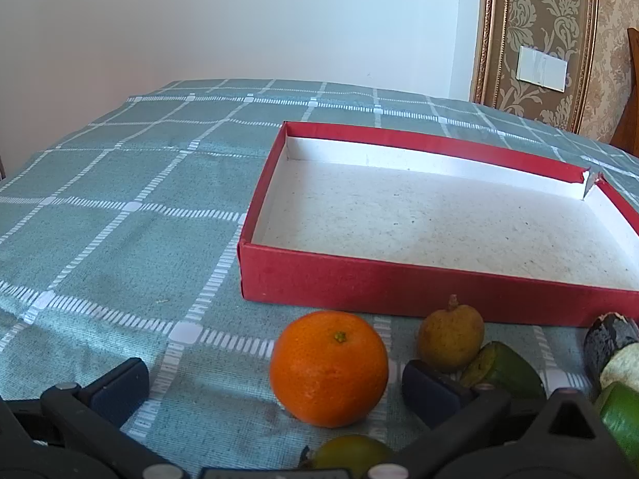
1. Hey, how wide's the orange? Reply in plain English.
Probably around 42 mm.
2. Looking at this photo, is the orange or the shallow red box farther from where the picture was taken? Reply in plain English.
The shallow red box is more distant.
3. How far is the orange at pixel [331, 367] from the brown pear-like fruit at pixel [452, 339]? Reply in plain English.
58 mm
